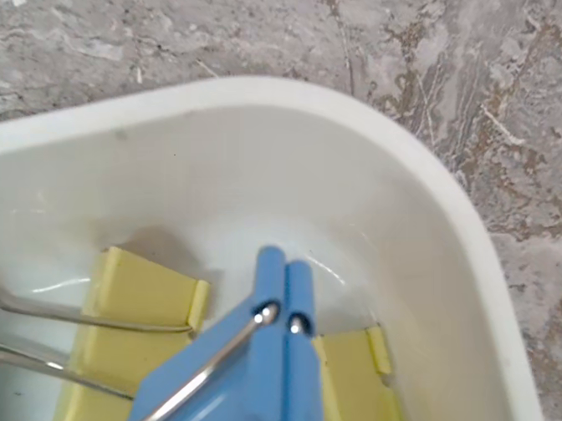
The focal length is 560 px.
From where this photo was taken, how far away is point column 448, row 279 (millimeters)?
The camera is 117 millimeters from point column 448, row 279.
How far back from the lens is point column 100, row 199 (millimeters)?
Its depth is about 137 millimeters.
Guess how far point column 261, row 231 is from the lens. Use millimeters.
Its depth is about 164 millimeters.
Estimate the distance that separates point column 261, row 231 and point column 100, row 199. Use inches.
Approximately 1.8 inches.
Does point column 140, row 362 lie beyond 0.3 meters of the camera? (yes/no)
No.
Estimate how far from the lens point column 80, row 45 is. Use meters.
I'd say 0.193 meters.
